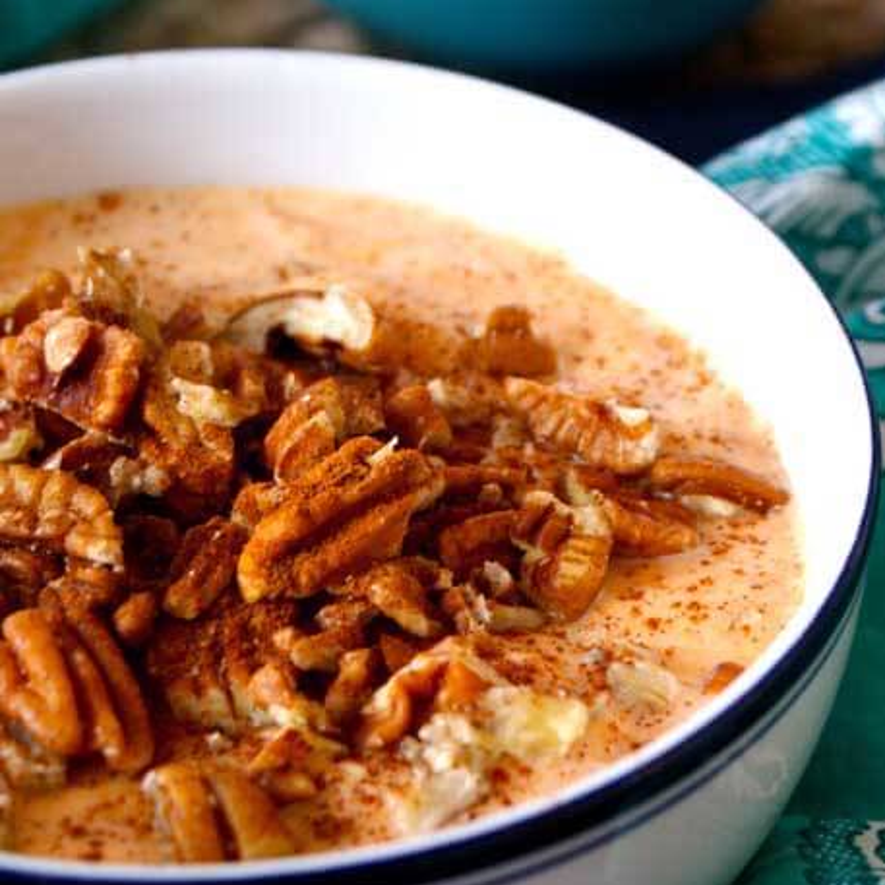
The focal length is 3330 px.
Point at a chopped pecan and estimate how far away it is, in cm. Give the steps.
Location: (337, 519)
Edge pixels: (241, 587), (427, 457)
Apparent span = √((427 - 241)² + (587 - 457)²) = 227 px
Real span ≈ 2.6 cm
Depth = focal length · real span / apparent span = 3330 · 2.6 / 227 = 38.1 cm
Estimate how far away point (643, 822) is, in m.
0.339
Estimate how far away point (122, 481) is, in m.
0.387
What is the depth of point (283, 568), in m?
0.379
